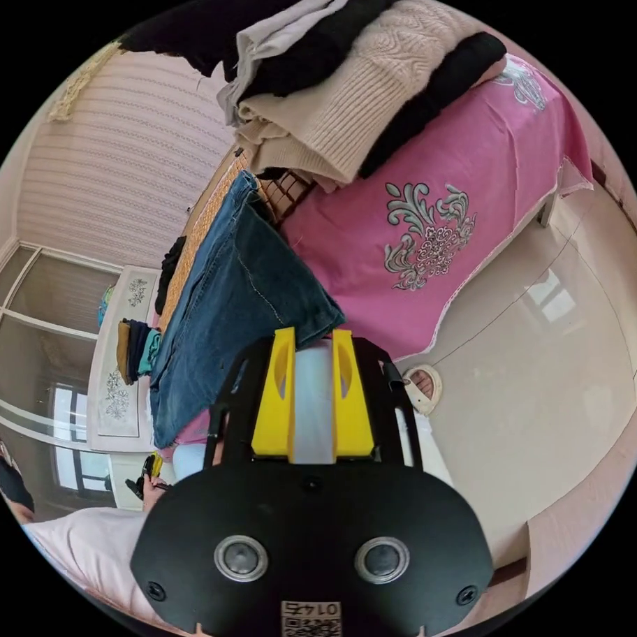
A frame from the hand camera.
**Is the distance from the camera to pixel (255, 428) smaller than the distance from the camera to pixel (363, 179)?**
Yes

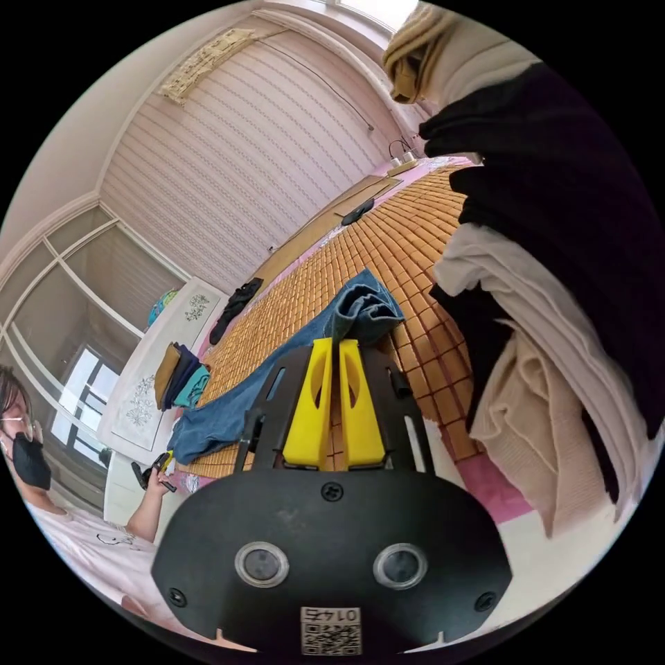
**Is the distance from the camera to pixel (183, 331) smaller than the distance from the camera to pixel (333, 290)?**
No

